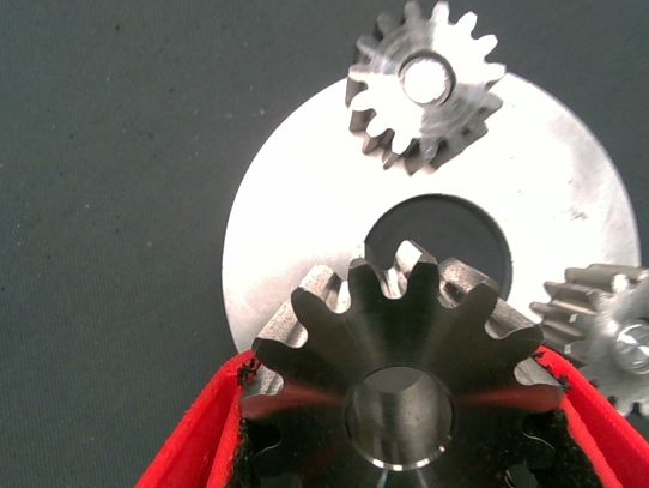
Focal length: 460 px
far object the point at 370,456 vs the point at 469,178: The point at 469,178
far object the point at 353,279 vs the point at 79,138: The point at 79,138
far object the point at 281,309 vs the point at 202,349: The point at 202,349
far object the round plate seen at 309,216 vs the point at 448,404: The round plate seen at 309,216
straight-line distance the point at 353,279 to the round plate seen at 309,216: 0.08 m
